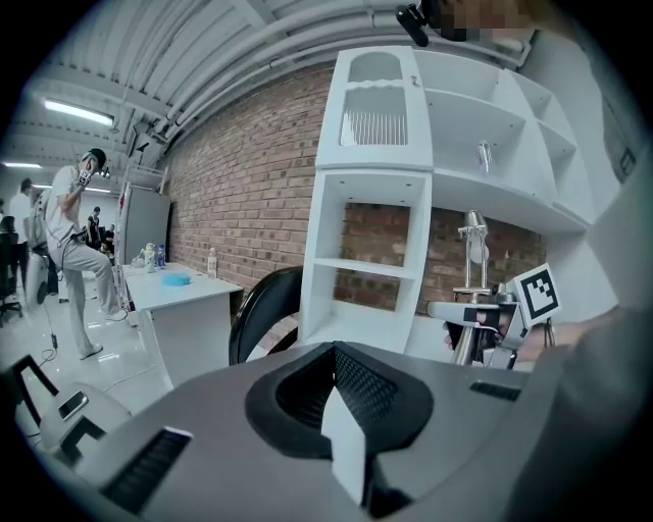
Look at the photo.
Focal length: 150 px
From the lens, pixel column 281, row 261 is about 78.8 centimeters away.
Relative to the camera, pixel column 208, row 282 sits at a depth of 86.5 centimeters.
From the lens, pixel column 260, row 195 is about 82.2 centimeters away.
Seen from the camera, pixel column 231, row 242 lies at a depth of 92.0 centimeters.
The depth at pixel column 338, row 181 is 40.8 centimeters.
Of pixel column 373, row 365 and pixel column 443, row 241, the one with the larger depth is pixel column 443, row 241.
